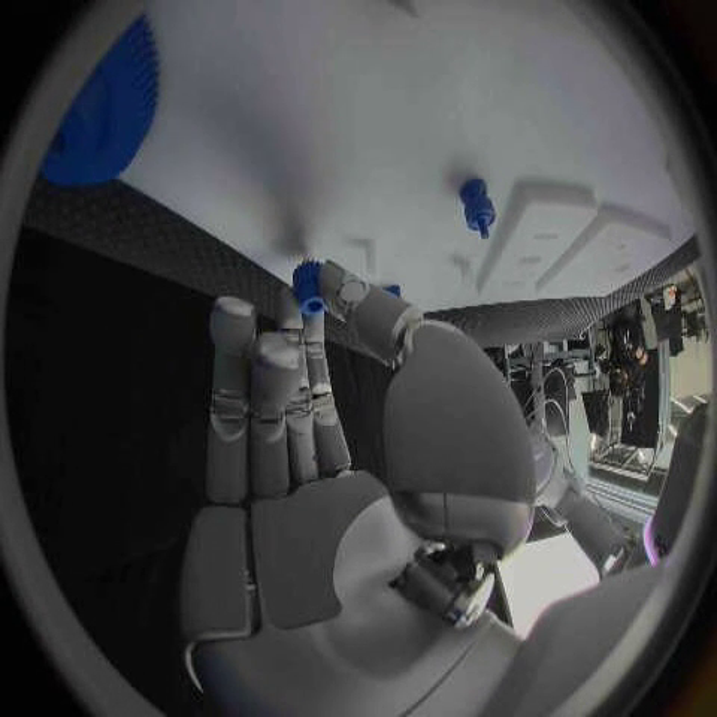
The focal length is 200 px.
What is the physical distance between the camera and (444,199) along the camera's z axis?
0.083 meters

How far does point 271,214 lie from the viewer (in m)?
0.089

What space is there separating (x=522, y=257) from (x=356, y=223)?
118 mm

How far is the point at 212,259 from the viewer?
11.8 centimetres

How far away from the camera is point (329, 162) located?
67 mm

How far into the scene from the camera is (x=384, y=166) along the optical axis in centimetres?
6.9

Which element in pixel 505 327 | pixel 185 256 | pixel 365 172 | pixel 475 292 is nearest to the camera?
pixel 365 172

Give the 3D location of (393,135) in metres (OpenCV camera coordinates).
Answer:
(0.015, -0.066, 0.056)

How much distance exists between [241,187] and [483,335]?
459 mm

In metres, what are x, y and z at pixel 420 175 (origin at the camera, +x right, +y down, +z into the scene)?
(0.030, -0.064, 0.072)

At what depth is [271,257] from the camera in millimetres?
123

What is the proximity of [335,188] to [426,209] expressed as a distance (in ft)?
0.157

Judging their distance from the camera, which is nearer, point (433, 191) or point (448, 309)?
point (433, 191)

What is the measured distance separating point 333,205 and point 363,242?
0.034m

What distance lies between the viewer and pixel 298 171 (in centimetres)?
6.9

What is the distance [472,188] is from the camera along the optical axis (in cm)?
6.9

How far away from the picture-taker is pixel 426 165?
0.066 m

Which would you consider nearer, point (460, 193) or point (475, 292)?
point (460, 193)

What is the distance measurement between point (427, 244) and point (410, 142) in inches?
2.59

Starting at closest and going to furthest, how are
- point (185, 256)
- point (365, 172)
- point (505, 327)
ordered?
point (365, 172) → point (185, 256) → point (505, 327)

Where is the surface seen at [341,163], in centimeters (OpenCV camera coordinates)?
(-0.5, -6.4, 6.8)

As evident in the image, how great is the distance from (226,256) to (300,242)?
0.057 meters

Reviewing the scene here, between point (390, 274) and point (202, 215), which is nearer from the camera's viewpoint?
point (202, 215)
